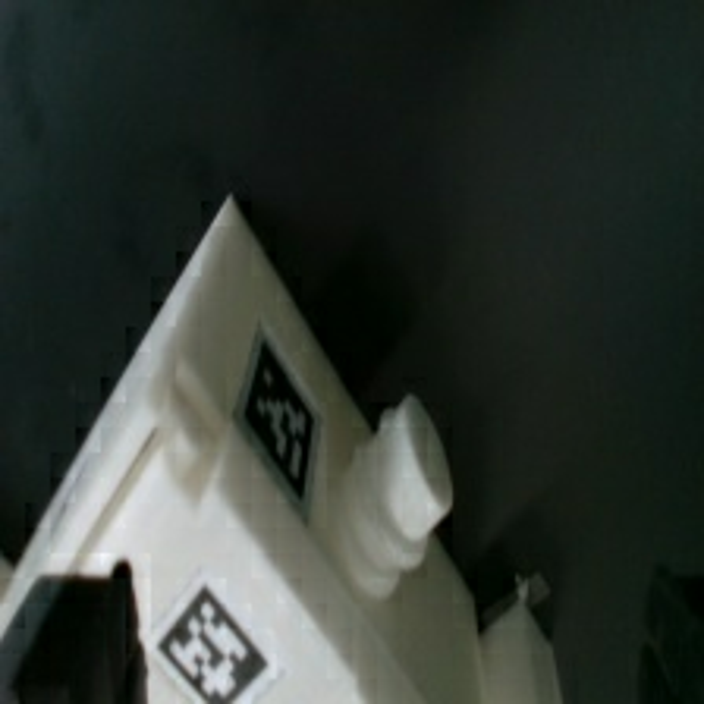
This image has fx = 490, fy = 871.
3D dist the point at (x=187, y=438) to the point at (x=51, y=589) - 4 centimetres
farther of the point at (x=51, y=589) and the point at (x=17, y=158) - the point at (x=17, y=158)
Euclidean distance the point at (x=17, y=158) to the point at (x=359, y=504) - 12 centimetres
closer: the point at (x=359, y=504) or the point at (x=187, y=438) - the point at (x=187, y=438)
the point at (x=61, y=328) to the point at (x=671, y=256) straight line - 19 centimetres
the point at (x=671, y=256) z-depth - 14 centimetres
